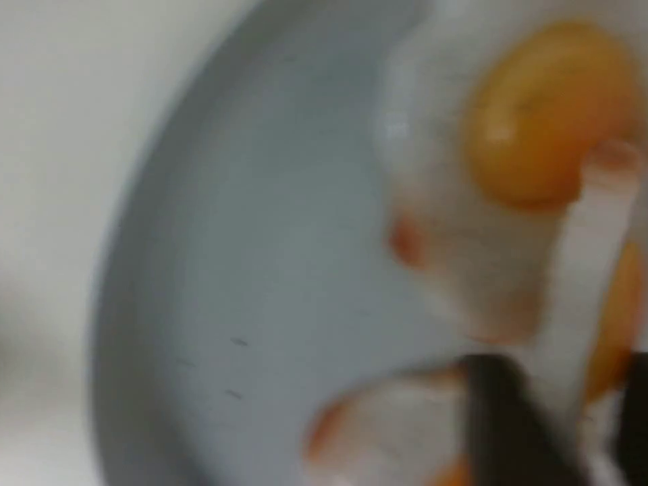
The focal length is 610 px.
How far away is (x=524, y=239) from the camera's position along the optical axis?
13.1cm

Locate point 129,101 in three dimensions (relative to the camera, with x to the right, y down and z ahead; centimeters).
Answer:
(-3.9, -2.9, 12.4)

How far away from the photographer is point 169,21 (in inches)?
4.78

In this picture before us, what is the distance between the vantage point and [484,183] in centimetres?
13.0

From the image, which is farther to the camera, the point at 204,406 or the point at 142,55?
the point at 204,406

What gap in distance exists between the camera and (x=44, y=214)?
0.416 ft

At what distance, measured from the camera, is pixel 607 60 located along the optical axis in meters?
0.126

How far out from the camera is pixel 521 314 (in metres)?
0.131

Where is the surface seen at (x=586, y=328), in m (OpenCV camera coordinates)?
(0.047, 0.015, 0.110)

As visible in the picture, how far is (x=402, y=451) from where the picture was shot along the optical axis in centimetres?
14.5

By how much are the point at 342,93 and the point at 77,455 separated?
0.336ft

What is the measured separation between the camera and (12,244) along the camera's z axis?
0.127 meters

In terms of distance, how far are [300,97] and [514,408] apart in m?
0.075

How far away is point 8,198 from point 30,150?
0.43 inches

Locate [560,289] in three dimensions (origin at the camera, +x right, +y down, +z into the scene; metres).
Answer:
(0.043, 0.009, 0.113)

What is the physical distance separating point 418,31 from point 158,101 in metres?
0.055

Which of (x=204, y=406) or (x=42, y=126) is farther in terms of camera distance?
(x=204, y=406)

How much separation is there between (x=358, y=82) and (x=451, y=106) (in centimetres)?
2.0

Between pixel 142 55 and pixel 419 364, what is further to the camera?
pixel 419 364

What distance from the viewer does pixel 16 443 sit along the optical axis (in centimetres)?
13.7

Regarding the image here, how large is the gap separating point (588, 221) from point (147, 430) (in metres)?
0.101
